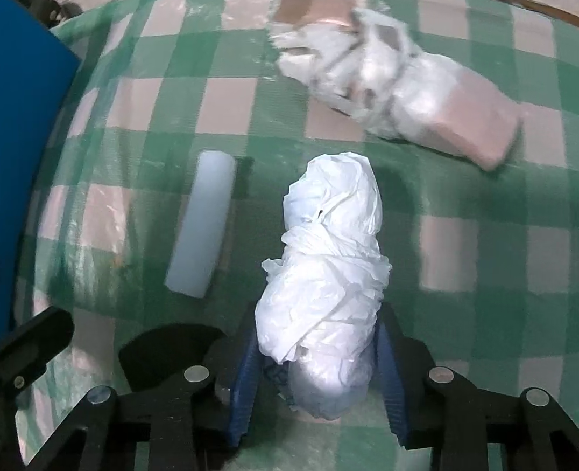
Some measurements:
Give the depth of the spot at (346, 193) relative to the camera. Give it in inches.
Looks like 4 in.

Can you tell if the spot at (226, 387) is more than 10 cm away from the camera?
no

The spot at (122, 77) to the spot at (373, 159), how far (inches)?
~6 in

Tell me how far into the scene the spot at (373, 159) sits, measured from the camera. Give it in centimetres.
Maybe 16 cm.

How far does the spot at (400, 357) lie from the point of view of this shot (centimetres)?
The camera is 8 cm from the spot at (400, 357).

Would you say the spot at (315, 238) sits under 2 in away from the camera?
no

